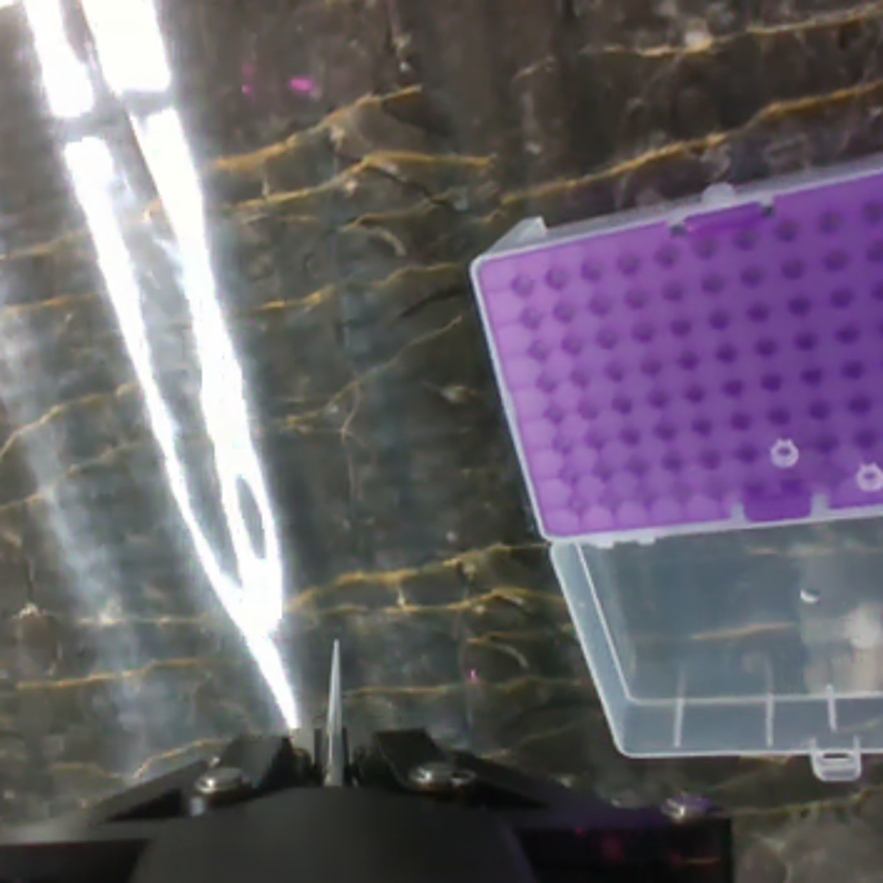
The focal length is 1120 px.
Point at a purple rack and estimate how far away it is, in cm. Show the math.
Position in the image: (772, 345)
Opposite edges: (744, 195), (795, 518)
Size in pixels = √((795 - 744)² + (518 - 195)²) = 327 px
Actual size ≈ 8.2 cm
Depth = focal length · actual size / size in pixels = 1120 · 8.2 / 327 = 28.1 cm
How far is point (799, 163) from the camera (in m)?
0.29
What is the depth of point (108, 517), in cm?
42.1
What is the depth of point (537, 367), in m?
0.29
